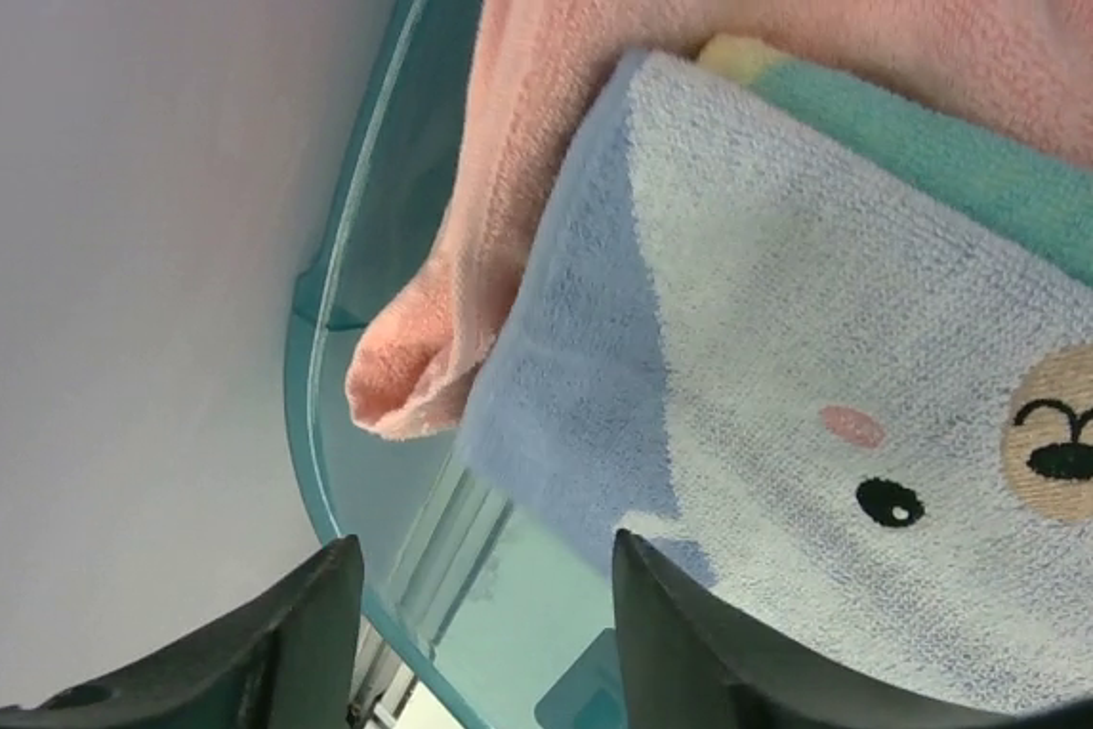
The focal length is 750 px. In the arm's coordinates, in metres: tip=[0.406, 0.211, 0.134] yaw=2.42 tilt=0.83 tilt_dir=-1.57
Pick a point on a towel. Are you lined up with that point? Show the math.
Towel: at (769, 363)
Where the gripper would land, going straight down: (615, 481)
Error right in the image ≈ 0.038 m
Error up in the image ≈ 0.035 m
Image right, in the arm's axes = (cos(yaw), sin(yaw)) = (cos(2.42), sin(2.42)) = (-0.751, 0.661)
Image up, in the arm's axes = (-sin(yaw), cos(yaw)) = (-0.661, -0.751)
Move = error right × image right + error up × image up = 0.038 × (-0.751, 0.661) + 0.035 × (-0.661, -0.751) = (-0.052, -0.001) m
Goal = tip + move = (0.406, 0.211) + (-0.052, -0.001) = (0.354, 0.210) m
Length of the move = √((-0.052)² + (-0.001)²) = 0.052 m
Lined up (within 0.02 m)? 0.052 ≥ 0.02, so no
